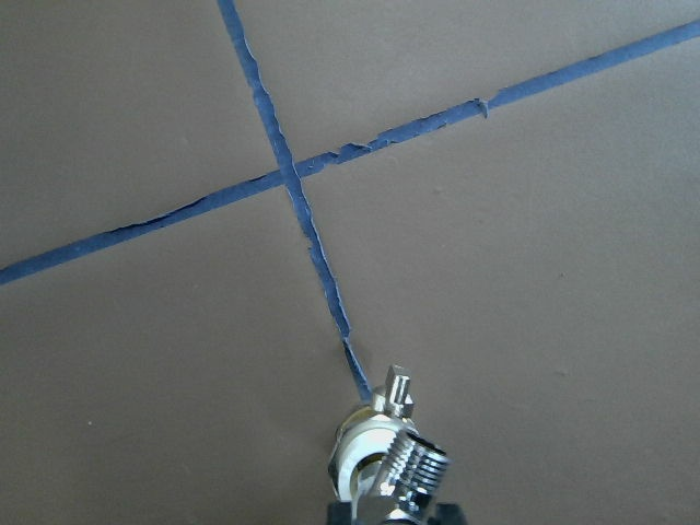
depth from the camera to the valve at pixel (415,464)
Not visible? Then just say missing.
The depth at the valve at pixel (415,464) is 15.8cm.
